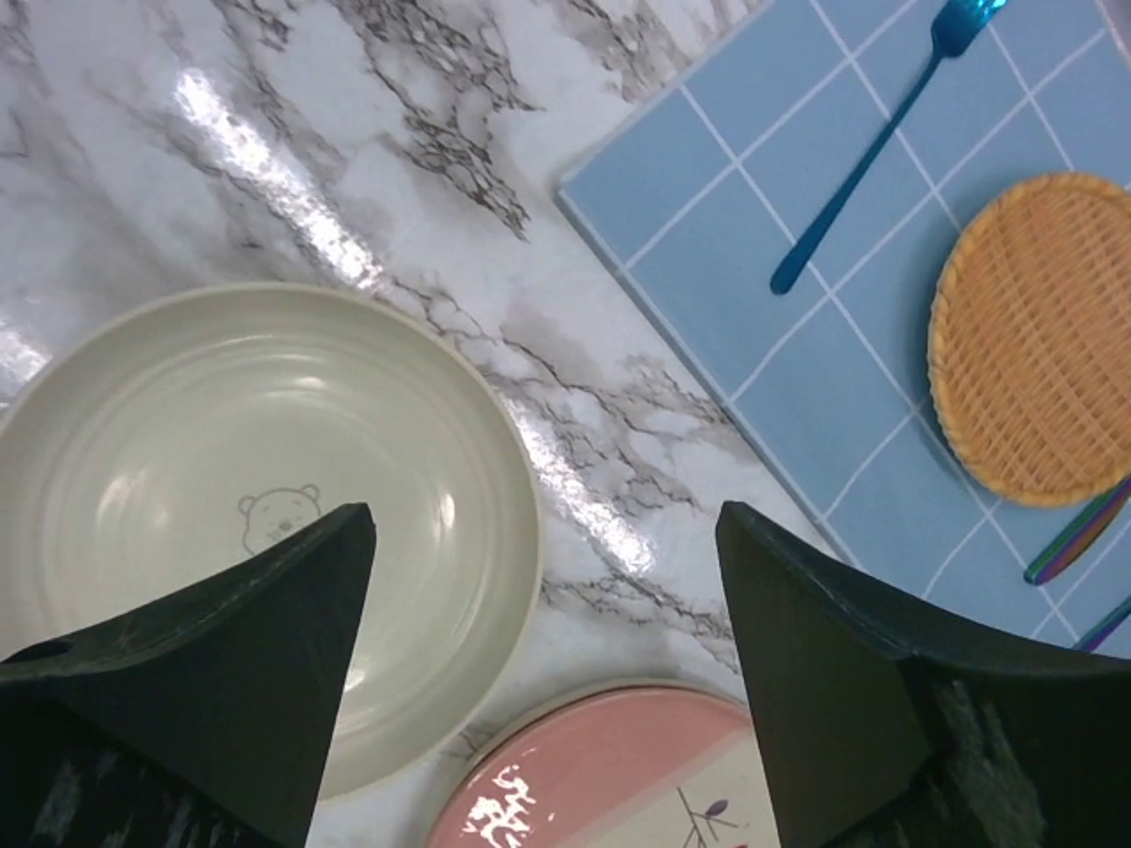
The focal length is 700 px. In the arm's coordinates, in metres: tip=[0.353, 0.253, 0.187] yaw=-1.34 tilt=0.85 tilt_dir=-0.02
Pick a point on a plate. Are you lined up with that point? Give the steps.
Plate: pixel (230, 414)
Going straight down, the gripper lands at: (460, 455)
Error right in the image ≈ -0.089 m
Error up in the image ≈ 0.020 m
Image right, in the arm's axes = (cos(yaw), sin(yaw)) = (cos(-1.34), sin(-1.34)) = (0.229, -0.973)
Image up, in the arm's axes = (-sin(yaw), cos(yaw)) = (0.973, 0.229)
Move = error right × image right + error up × image up = -0.089 × (0.229, -0.973) + 0.020 × (0.973, 0.229) = (-0.001, 0.091) m
Goal = tip + move = (0.353, 0.253) + (-0.001, 0.091) = (0.352, 0.344) m
Length of the move = √((-0.001)² + 0.091²) = 0.091 m
Lined up (within 0.02 m)? 0.091 ≥ 0.02, so no
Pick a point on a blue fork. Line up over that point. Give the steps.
Blue fork: pixel (960, 30)
Going straight down, the gripper lands at: (460, 455)
Error right in the image ≈ 0.260 m
Error up in the image ≈ 0.210 m
Image right, in the arm's axes = (cos(yaw), sin(yaw)) = (cos(-1.34), sin(-1.34)) = (0.229, -0.973)
Image up, in the arm's axes = (-sin(yaw), cos(yaw)) = (0.973, 0.229)
Move = error right × image right + error up × image up = 0.260 × (0.229, -0.973) + 0.210 × (0.973, 0.229) = (0.264, -0.205) m
Goal = tip + move = (0.353, 0.253) + (0.264, -0.205) = (0.617, 0.048) m
Length of the move = √(0.264² + (-0.205)²) = 0.334 m
Lined up before the move (within 0.02 m)? 0.334 ≥ 0.02, so no
